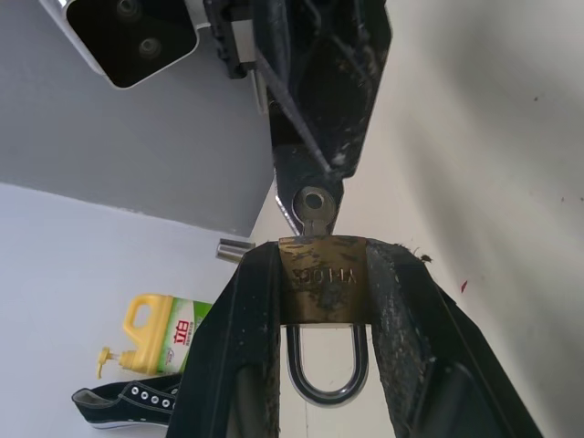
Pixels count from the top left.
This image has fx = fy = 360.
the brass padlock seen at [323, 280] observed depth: 9 cm
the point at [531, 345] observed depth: 14 cm
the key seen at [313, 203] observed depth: 11 cm
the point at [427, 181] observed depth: 22 cm
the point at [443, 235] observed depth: 20 cm
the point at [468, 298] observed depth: 17 cm
